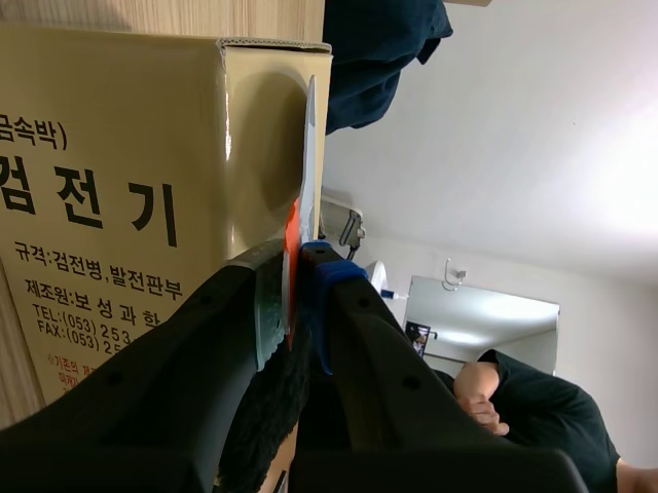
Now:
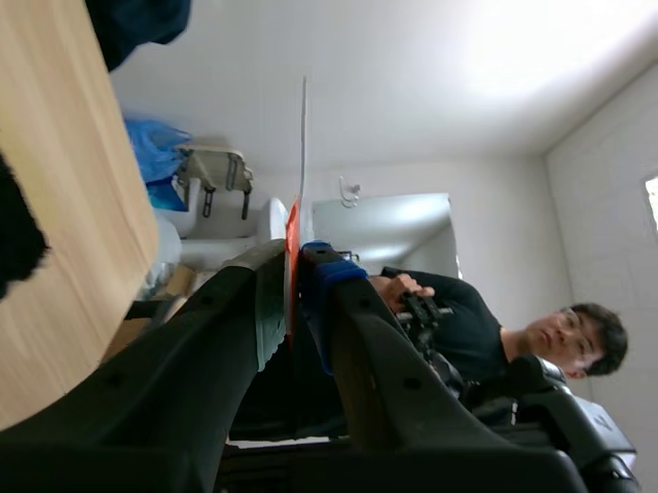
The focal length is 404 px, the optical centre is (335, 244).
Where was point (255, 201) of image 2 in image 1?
[361, 260]
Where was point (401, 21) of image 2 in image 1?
[563, 132]
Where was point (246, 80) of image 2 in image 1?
[389, 151]
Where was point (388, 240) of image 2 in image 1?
[478, 334]
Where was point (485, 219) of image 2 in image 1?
[597, 346]
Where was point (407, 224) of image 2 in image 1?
[504, 324]
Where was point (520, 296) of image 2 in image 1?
[622, 447]
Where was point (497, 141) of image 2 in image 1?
[631, 267]
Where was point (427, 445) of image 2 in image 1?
on the gripper
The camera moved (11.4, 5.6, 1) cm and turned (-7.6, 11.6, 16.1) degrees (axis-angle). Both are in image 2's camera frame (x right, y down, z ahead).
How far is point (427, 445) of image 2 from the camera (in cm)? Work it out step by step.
In image 1: it moves with the camera, so can't triangulate
Depth by eye ≈ 5.5 cm
